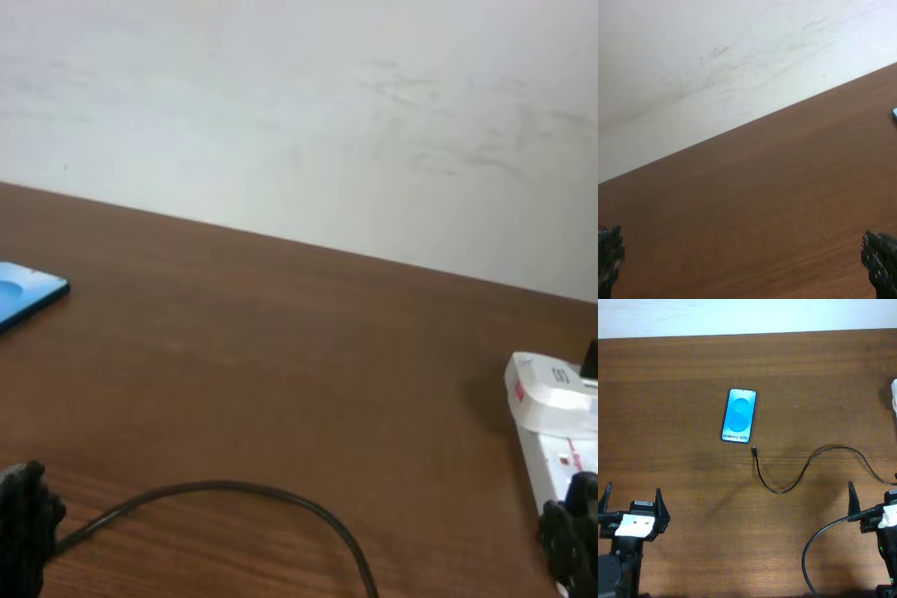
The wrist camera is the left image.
1. The charger at (214,485): how far in front of the fingers, along the direction the hand points? No need to be exact.
0.16 meters
2. Is the charger at (214,485) sitting left or right of the fingertips?
Left
